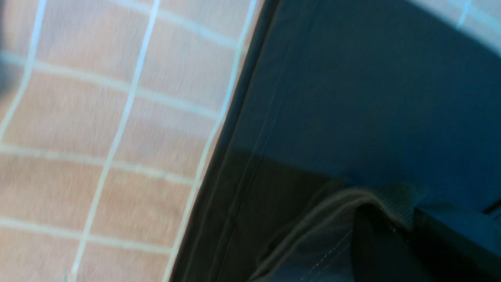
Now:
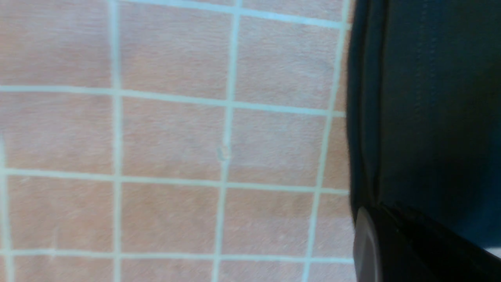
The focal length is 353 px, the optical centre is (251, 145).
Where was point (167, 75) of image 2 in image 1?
[27, 209]
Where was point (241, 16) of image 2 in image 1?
[105, 169]
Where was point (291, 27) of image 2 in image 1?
[149, 181]
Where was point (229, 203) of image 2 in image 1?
out of view
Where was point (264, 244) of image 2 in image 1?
out of view
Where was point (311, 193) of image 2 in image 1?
out of view
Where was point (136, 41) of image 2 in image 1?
[3, 179]
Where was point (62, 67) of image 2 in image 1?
out of view
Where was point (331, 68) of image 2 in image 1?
[179, 216]
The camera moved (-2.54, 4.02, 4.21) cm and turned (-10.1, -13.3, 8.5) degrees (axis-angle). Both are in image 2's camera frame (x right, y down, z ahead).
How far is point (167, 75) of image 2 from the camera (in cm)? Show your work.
Same point in image 1: (27, 209)
Lens distortion: small
With the camera's turn undone = (27, 209) rotated by (10.1, 13.3, -8.5) degrees = (138, 165)
Shift in y = 165 - 75 = 90 px
Pixels from centre = 165 - 145 = 20 px
Depth = (focal length * move down - pixels from centre * move ahead) / shift = (353 * 4.02 - 20 * 4.21) / 90 = (1419.06 - 84.2) / 90 = 1334.86 / 90 = 14.8 cm
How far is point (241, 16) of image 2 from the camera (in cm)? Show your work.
Same point in image 1: (105, 169)
Lens distortion: small
With the camera's turn undone = (105, 169) rotated by (10.1, 13.3, -8.5) degrees = (194, 121)
Shift in y = 121 - 16 = 105 px
Pixels from centre = 121 - 145 = -24 px
Depth = (focal length * move down - pixels from centre * move ahead) / shift = (353 * 4.02 - (-24) * 4.21) / 105 = (1419.06 - (-101.04)) / 105 = 1520.1 / 105 = 14.5 cm
